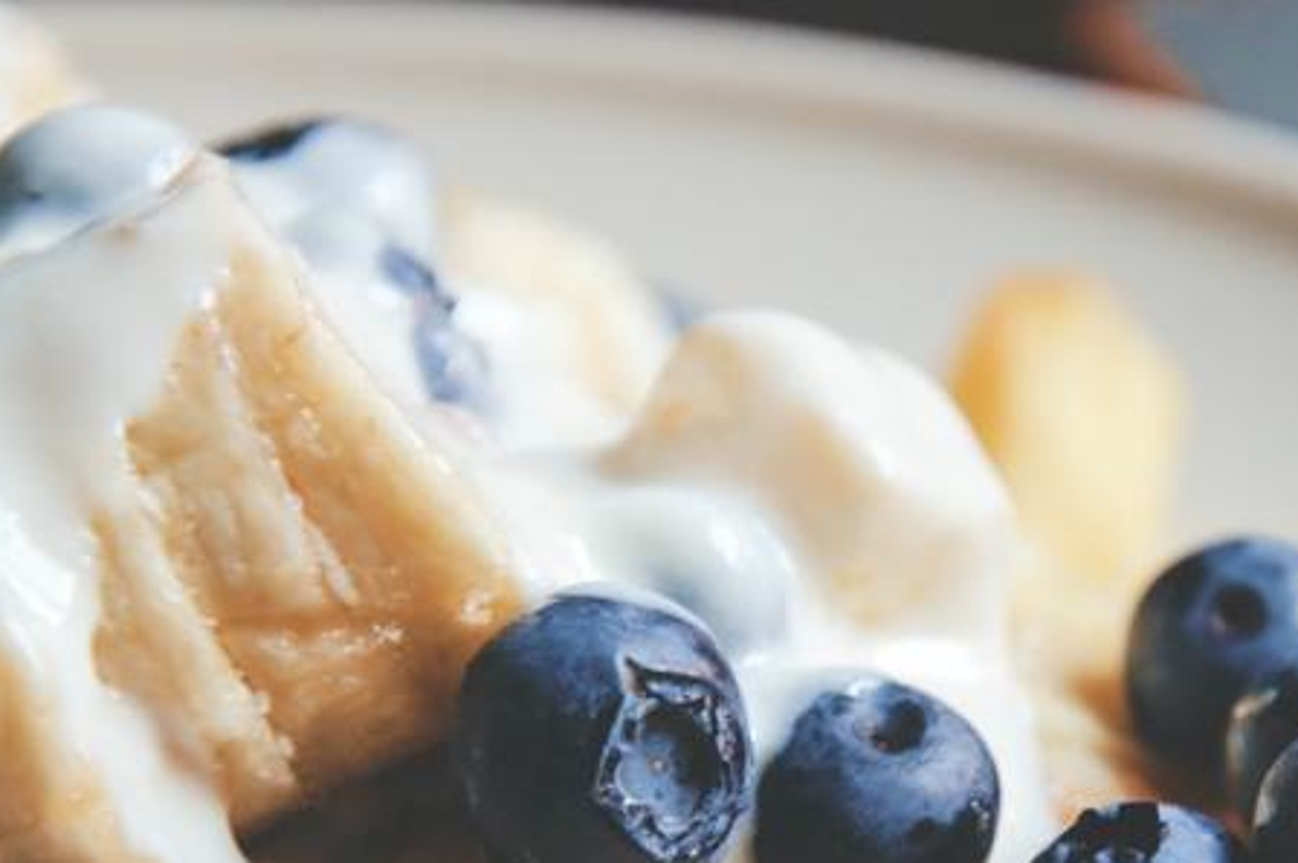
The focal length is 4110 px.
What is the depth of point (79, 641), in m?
0.182
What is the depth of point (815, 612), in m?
0.202
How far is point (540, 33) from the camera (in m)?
0.298
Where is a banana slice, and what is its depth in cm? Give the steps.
Position in the image: (1076, 418)
Edge pixels: (1024, 276), (1131, 577)
Apparent size = √((1131 - 1024)² + (577 - 276)²) = 319 px
Real size ≈ 1.9 cm
Distance from the camera = focal length · real size / apparent size = 4110 · 1.9 / 319 = 24.5 cm
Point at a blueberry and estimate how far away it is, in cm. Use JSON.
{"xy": [604, 757], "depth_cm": 18.0}
